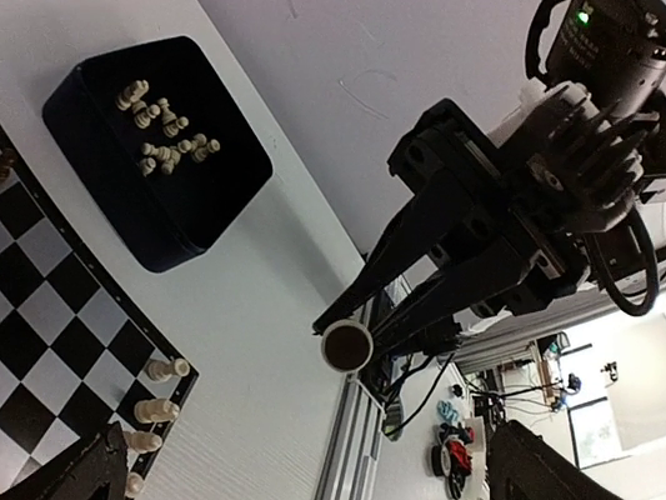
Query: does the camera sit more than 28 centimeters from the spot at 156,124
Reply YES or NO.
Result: YES
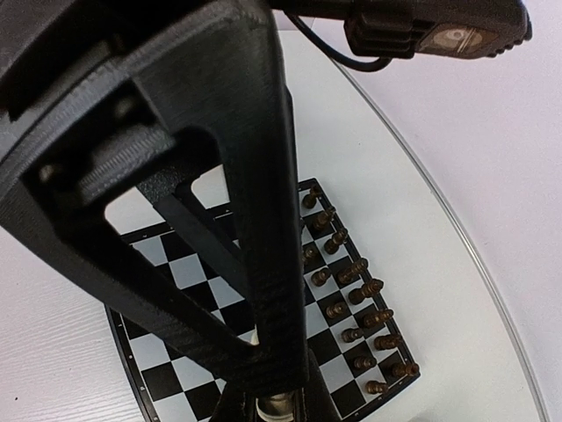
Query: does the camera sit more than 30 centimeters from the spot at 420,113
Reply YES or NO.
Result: YES
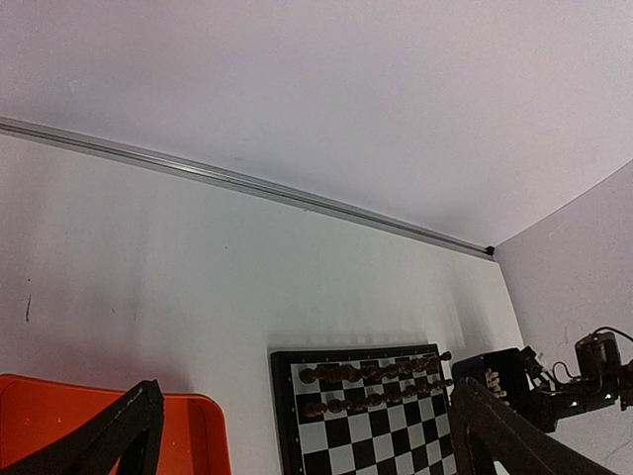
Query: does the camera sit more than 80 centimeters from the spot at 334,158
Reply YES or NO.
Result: NO
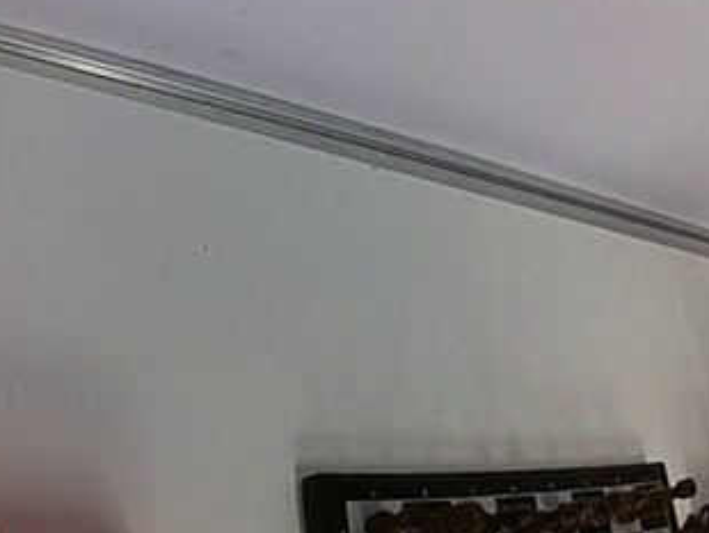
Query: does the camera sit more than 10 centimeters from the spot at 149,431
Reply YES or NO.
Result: YES
